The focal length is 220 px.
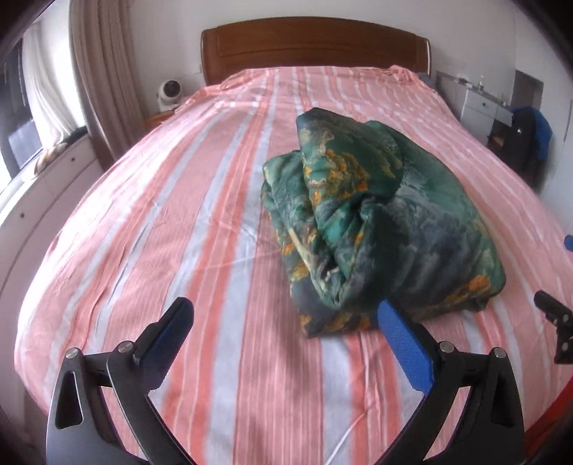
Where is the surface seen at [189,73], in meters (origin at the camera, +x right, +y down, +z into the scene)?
(-0.754, -1.328, 1.258)

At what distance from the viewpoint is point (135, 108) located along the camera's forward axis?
1.332 metres

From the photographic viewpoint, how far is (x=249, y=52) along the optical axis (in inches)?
43.79

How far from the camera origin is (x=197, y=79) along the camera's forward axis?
130.6 cm

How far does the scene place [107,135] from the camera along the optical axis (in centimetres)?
114.3

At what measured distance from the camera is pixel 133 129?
4.606 feet

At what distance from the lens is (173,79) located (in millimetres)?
1270

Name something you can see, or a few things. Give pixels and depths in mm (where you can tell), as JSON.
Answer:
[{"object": "dark green garment", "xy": [380, 229]}, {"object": "pink-and-white striped bed", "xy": [179, 222]}, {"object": "white fan", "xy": [168, 95], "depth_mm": 1356}, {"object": "wooden headboard", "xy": [315, 47]}, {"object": "white dresser", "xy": [480, 104]}]

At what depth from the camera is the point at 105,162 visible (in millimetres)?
1198

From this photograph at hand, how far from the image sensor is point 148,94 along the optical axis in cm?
132.0
